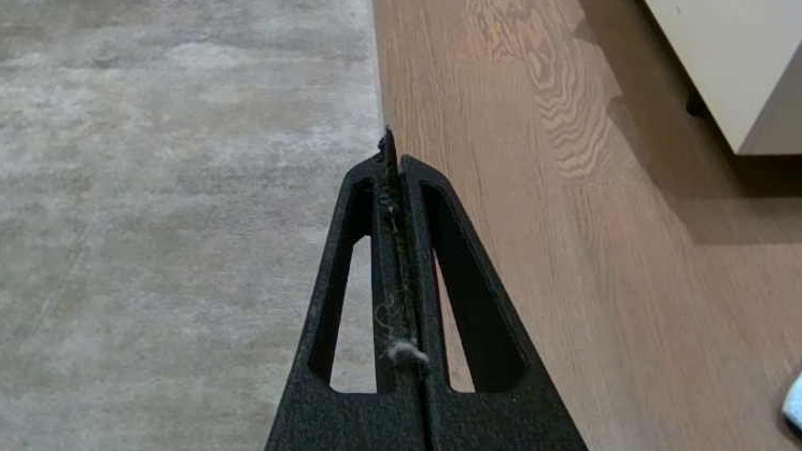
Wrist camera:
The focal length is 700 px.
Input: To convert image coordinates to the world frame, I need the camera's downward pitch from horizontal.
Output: 50 degrees
